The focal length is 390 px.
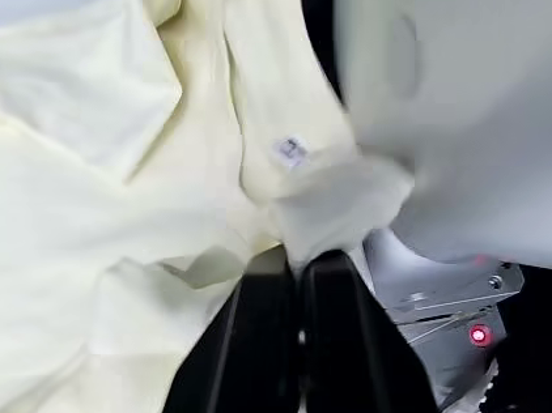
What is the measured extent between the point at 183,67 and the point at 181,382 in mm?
168

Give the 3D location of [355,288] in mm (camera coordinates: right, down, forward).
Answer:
(14, 15, 70)

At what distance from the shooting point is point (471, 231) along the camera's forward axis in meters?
0.108

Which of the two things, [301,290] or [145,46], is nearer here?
[301,290]

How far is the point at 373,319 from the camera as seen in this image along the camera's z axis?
64mm

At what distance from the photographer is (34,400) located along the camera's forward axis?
17.2 centimetres

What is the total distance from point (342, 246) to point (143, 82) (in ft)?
0.504

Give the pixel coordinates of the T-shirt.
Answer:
[68,254]

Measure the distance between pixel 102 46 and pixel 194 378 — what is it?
19.5 cm

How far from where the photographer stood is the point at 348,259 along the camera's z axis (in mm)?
78

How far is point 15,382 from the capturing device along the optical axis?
17.6 centimetres

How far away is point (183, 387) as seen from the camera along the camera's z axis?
0.202 ft

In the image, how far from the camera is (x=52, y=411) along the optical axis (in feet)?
0.552

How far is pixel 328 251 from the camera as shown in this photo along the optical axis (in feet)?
0.261

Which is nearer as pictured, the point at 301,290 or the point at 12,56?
the point at 301,290

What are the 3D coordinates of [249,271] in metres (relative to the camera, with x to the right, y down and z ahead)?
(-0.005, 0.013, 0.077)
